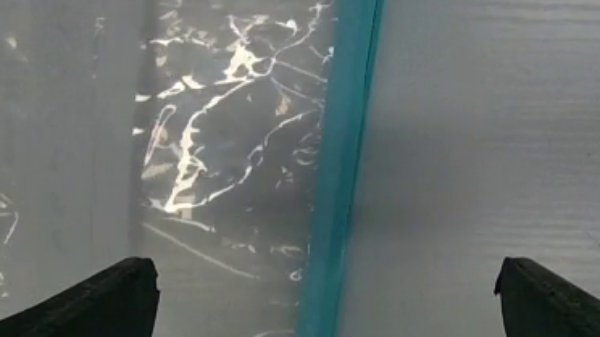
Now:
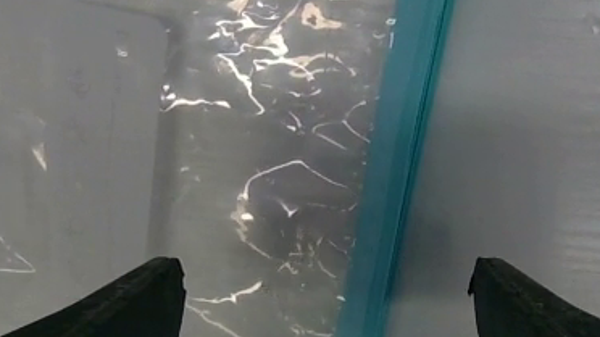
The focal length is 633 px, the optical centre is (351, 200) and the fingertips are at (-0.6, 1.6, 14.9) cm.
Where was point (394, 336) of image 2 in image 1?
[352, 267]
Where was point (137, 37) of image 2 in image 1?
out of view
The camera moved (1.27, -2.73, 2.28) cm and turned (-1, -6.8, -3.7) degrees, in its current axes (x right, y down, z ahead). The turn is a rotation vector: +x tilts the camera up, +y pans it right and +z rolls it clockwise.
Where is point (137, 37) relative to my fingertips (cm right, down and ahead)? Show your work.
Same point in image 1: out of view, so can't triangulate
Estimated depth ≈ 15.8 cm
Right of the camera = (x − centre x) × depth ÷ focal length = (137 − 351) × 15.8 ÷ 633 = -5.3 cm
Down from the camera = (y − centre y) × depth ÷ focal length = (37 − 200) × 15.8 ÷ 633 = -4.1 cm
From the fingertips = (right, down, depth) − fingertips = (-5.3, -4.1, 15.8) − (-0.6, 1.6, 14.9) = (-4.7, -5.7, 0.9) cm
Would closing now pinch that exact spot? no
